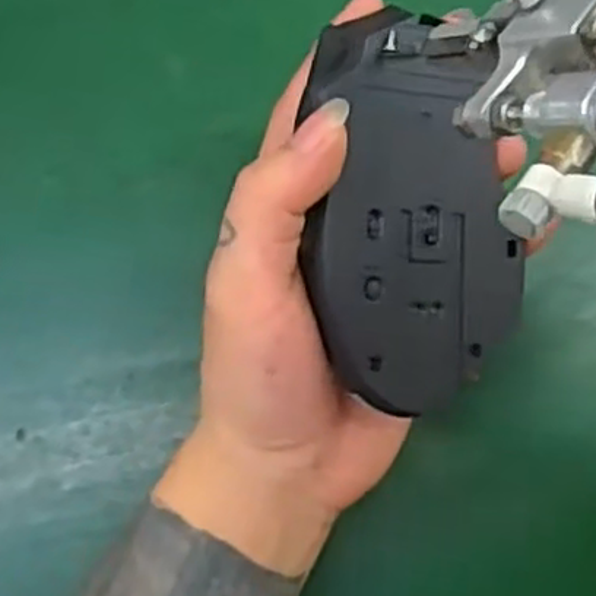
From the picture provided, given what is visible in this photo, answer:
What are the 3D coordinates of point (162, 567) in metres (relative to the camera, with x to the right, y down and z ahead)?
(-0.039, 0.076, 0.287)

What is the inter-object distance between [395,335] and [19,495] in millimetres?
163

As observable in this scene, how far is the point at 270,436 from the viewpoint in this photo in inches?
10.95

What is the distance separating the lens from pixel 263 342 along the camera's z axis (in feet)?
0.866

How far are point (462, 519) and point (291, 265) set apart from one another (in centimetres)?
16.7

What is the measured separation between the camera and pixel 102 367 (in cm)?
36.6

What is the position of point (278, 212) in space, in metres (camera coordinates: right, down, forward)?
(-0.005, -0.023, 0.253)

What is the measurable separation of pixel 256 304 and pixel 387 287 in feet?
0.133

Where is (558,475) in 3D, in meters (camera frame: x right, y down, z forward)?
(0.099, 0.066, 0.386)

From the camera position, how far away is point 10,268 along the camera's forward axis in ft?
1.217

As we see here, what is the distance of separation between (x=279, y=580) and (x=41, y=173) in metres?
0.187

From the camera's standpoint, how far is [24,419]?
1.188 feet

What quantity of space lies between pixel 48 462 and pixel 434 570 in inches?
5.98

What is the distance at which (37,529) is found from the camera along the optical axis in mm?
357

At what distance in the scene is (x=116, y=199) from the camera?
15.12 inches

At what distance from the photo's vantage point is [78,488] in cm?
35.9

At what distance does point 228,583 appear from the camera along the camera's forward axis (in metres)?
0.292
